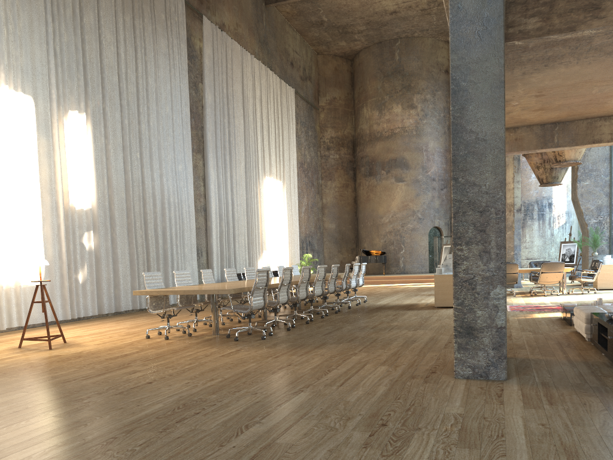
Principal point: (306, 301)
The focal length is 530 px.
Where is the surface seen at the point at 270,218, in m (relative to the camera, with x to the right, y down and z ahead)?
(-1.39, -3.22, 20.59)

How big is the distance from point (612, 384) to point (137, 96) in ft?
40.9

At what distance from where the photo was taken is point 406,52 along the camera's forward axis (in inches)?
985

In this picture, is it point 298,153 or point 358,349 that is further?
point 298,153

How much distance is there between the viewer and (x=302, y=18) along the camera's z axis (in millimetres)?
22654

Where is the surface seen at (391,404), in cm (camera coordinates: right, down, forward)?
(64, 78, 396)

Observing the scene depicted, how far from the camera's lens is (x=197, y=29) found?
52.4 feet

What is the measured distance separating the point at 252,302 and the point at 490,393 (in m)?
4.05

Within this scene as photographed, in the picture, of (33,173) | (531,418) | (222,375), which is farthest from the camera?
(33,173)

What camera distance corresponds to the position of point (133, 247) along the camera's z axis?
41.8 feet

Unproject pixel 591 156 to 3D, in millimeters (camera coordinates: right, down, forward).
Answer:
(8984, -4560, 16604)

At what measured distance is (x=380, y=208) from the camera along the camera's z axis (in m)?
26.1

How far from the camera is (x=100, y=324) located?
1038 centimetres

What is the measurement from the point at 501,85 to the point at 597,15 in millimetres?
1381

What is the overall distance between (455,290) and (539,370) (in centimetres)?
118

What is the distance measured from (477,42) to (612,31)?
3.45 metres

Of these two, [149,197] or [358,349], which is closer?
[358,349]

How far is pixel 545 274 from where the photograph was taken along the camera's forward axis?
13.4 metres

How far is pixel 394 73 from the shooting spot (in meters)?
25.2

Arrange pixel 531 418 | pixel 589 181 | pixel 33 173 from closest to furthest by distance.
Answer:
1. pixel 531 418
2. pixel 33 173
3. pixel 589 181

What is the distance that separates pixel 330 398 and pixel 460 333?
136 centimetres

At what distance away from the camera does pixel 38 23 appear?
10210 millimetres
